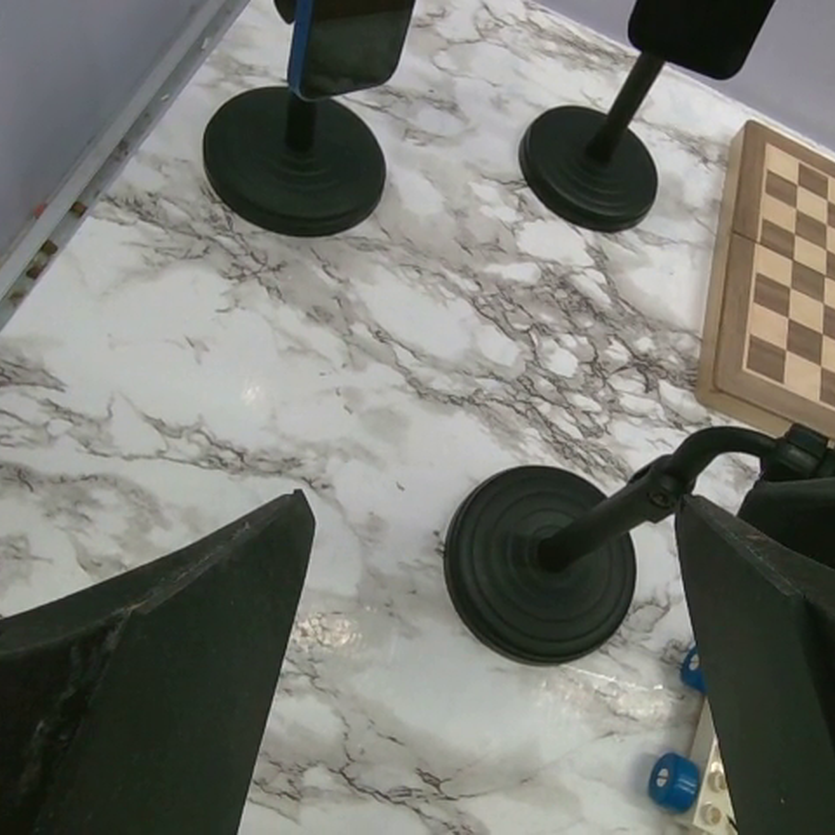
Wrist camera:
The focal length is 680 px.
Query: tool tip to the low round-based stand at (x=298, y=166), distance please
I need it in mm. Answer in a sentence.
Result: The low round-based stand at (x=298, y=166) sits 357 mm from the gripper's fingertips.
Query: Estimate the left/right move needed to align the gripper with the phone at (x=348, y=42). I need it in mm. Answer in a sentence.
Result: Relative to the jaws, the side-to-side position of the phone at (x=348, y=42) is 73 mm to the left.
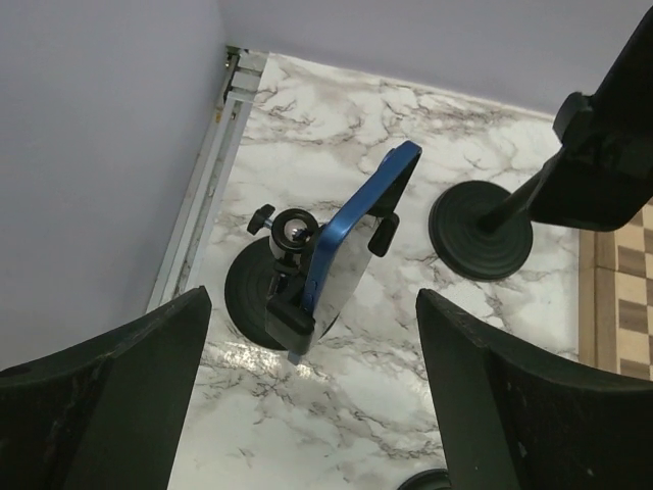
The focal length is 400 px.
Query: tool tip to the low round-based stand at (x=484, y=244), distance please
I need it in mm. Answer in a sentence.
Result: The low round-based stand at (x=484, y=244) sits 312 mm from the gripper's fingertips.
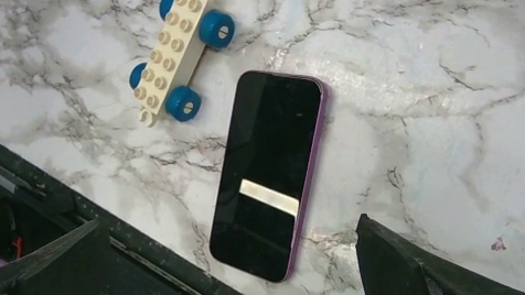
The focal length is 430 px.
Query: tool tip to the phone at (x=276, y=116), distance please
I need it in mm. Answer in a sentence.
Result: The phone sits 170 mm from the gripper's fingertips.
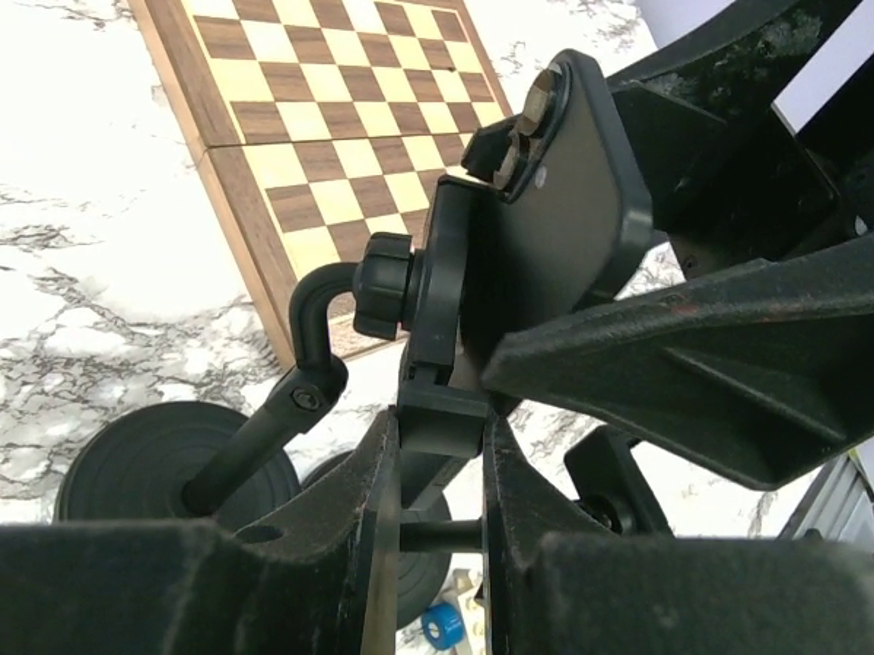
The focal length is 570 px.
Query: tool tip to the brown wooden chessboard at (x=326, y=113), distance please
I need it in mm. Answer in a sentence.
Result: The brown wooden chessboard sits 322 mm from the gripper's fingertips.
